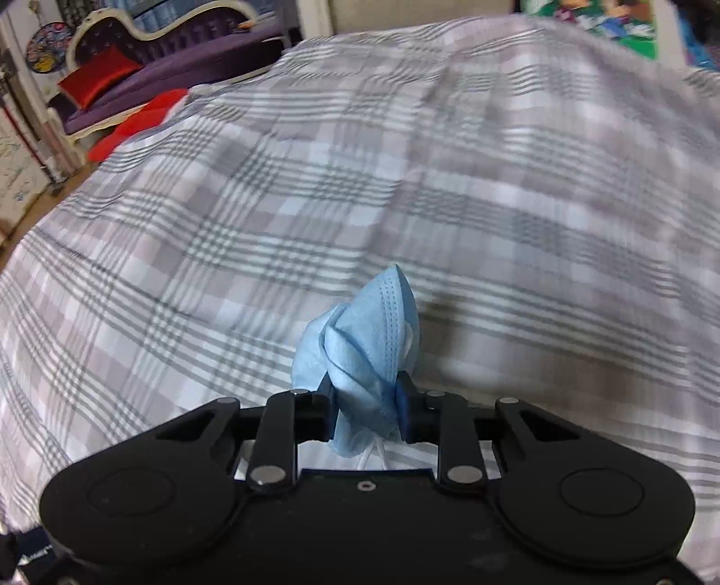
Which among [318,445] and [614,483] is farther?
[318,445]

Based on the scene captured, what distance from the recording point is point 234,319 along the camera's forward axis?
22.7cm

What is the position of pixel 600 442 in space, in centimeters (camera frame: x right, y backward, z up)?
(5.2, -5.7, -3.3)

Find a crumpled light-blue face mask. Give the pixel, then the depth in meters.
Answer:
(360,341), 0.121 meters

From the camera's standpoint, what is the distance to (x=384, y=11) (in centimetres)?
43.2

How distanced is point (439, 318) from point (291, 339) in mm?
94

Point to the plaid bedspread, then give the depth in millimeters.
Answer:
(225, 235), 272 millimeters

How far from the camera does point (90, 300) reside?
225 mm

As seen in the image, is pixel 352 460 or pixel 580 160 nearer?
pixel 352 460

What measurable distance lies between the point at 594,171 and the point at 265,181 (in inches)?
12.14

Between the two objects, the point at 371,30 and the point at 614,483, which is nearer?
the point at 614,483

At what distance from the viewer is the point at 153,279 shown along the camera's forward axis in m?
0.244

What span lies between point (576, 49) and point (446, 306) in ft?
1.139

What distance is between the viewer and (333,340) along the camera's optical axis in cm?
11.8

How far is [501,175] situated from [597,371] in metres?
0.186

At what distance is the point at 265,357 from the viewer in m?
0.206

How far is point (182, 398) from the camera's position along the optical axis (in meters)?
0.201

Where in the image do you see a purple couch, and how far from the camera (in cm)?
(180, 57), 96.8 cm

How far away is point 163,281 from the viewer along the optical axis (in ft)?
0.810

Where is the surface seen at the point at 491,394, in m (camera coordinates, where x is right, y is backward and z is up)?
(0.067, -0.172, -0.054)
